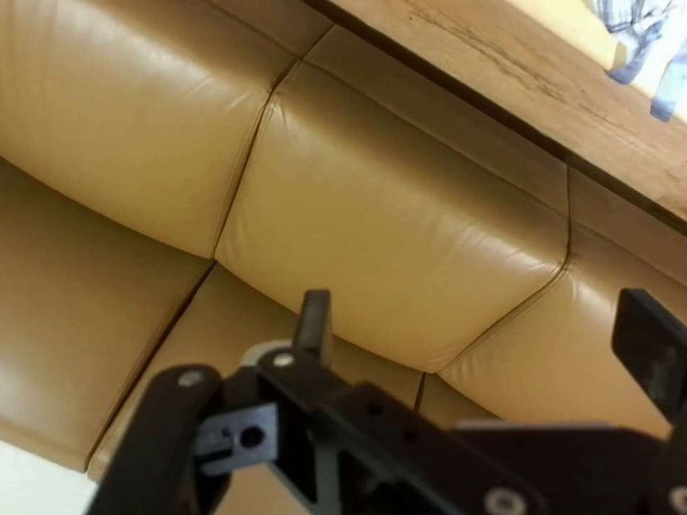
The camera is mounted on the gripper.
Q1. Is the distance from the camera to point (544,261) greater than the distance to point (239,244)? Return a boolean.
A1. false

Q2. Could you estimate how far point (64,165) is from the camera?
A2. Point (64,165) sits about 1.132 metres away.

Q3. Work out how far point (582,335) is from the camera's viewpoint.
A3. 1.008 metres or so.

